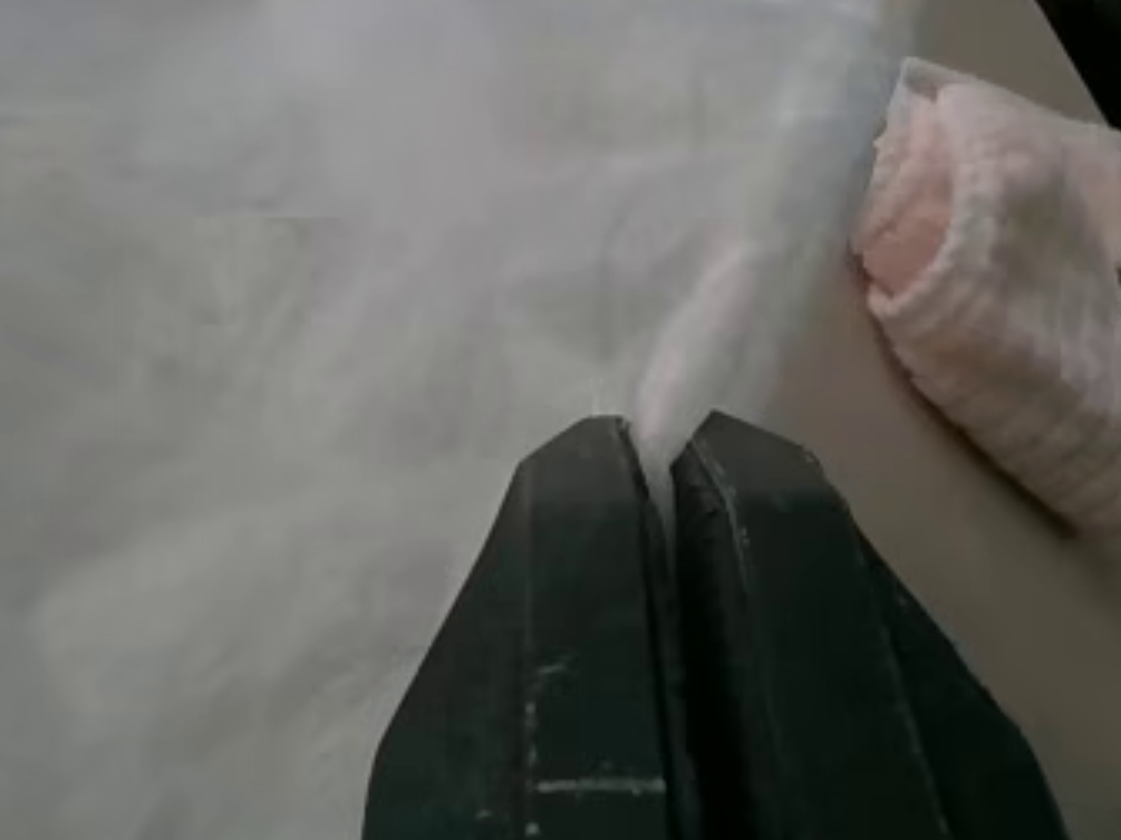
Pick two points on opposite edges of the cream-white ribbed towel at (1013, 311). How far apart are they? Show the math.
True size ≈ 12.1 cm
Edge pixels: (987, 86), (1034, 492)
Apparent size = √((1034 − 987)² + (492 − 86)²) = 409 px
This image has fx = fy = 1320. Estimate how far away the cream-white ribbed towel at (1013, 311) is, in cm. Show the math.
Distance = focal length × true size / apparent size = 1320 × 12.1 / 409 = 39.1 cm
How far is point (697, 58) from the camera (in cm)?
13.5
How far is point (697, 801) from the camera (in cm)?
6.3
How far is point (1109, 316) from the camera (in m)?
0.390
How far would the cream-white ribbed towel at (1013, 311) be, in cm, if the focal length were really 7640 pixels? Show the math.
Distance = focal length × true size / apparent size = 7640 × 12.1 / 409 = 226.0 cm
